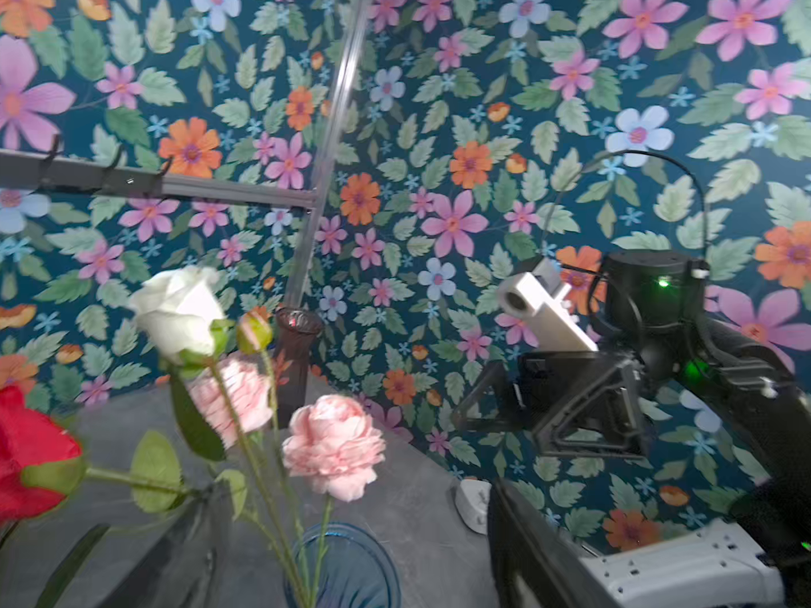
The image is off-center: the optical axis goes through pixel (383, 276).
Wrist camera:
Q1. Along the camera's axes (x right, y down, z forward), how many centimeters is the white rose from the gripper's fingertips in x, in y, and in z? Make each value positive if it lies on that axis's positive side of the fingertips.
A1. (-10.6, -3.9, 12.5)

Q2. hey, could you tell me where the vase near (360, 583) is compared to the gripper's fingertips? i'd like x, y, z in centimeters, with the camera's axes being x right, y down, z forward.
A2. (-0.2, 20.1, 24.9)

